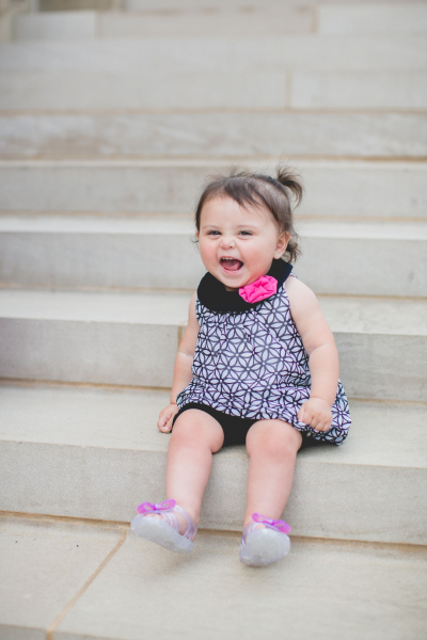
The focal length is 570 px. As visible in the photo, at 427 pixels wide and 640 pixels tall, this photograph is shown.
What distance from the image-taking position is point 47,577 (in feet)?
4.75

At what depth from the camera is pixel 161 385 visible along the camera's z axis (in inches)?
82.7

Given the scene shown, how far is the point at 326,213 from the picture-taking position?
114 inches

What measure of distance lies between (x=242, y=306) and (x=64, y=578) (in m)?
0.88

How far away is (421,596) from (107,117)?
300 cm

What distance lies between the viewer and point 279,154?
3.27m

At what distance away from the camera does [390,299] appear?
7.83ft

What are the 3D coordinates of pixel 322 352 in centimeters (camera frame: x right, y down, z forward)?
(31, 9, 165)

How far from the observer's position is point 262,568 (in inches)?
57.4

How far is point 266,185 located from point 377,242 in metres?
0.86

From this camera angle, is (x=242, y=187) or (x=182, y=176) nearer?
(x=242, y=187)

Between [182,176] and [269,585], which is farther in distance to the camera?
[182,176]

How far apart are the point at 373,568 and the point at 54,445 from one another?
94cm

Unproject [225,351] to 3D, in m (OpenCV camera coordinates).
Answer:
(0.04, 0.09, 1.72)

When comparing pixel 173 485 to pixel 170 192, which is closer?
pixel 173 485

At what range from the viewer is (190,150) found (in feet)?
11.0

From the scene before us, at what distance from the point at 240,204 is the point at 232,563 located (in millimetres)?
974

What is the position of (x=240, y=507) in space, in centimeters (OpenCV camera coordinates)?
(8, 52, 160)

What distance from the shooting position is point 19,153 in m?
3.48

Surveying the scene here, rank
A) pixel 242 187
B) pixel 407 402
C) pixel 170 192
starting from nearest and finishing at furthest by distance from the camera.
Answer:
1. pixel 242 187
2. pixel 407 402
3. pixel 170 192

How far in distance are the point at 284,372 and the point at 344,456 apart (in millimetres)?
286

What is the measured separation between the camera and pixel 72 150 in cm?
344

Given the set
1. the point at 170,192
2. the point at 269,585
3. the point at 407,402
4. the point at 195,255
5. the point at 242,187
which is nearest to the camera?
the point at 269,585
